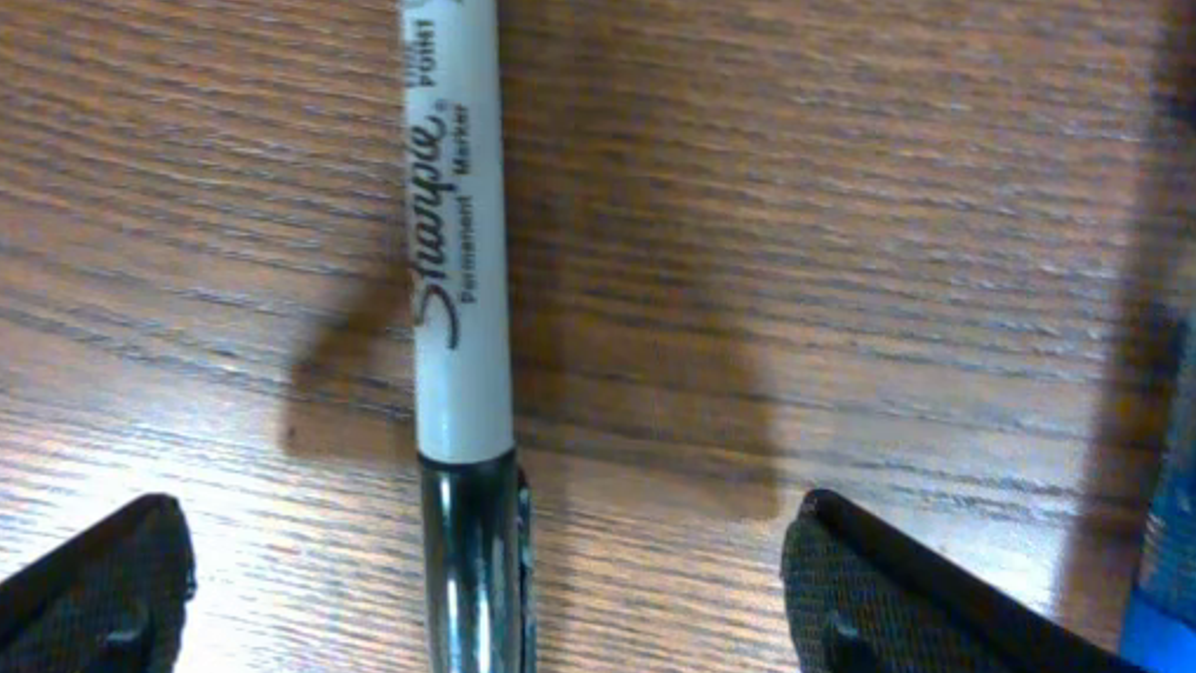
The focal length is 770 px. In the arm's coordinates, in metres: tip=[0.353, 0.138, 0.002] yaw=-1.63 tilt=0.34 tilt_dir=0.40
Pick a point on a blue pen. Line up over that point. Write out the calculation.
Blue pen: pixel (1187, 610)
Spot straight below the gripper: (495, 533)
Offset right in the picture ≈ 0.083 m
Offset up in the picture ≈ -0.006 m
Picture right, in the arm's axes = (cos(yaw), sin(yaw)) = (cos(-1.63), sin(-1.63)) = (-0.059, -0.998)
Picture up, in the arm's axes = (-sin(yaw), cos(yaw)) = (0.998, -0.059)
Move = offset right * picture right + offset up * picture up = 0.083 * (-0.059, -0.998) + (-0.006) * (0.998, -0.059) = (-0.011, -0.082) m
Goal = tip + move = (0.353, 0.138) + (-0.011, -0.082) = (0.342, 0.056) m
Length of the move = sqrt((-0.011)^2 + (-0.082)^2) = 0.083 m
Lined up already (within 0.02 m)? 0.083 >= 0.02, so no
